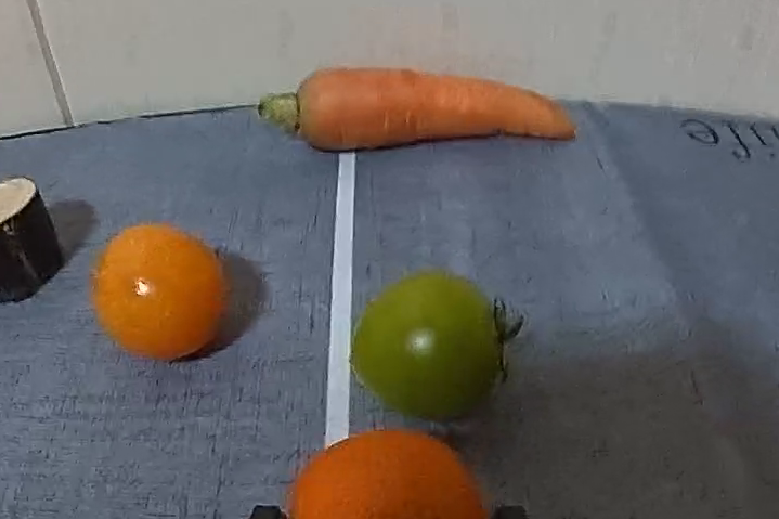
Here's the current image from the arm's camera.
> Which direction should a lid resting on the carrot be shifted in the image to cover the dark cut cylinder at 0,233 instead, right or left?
left
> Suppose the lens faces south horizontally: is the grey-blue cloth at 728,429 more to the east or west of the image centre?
west
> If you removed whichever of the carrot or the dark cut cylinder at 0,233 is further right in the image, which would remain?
the dark cut cylinder
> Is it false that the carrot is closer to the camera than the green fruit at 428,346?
yes
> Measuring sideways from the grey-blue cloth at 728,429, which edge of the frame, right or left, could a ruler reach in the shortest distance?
right
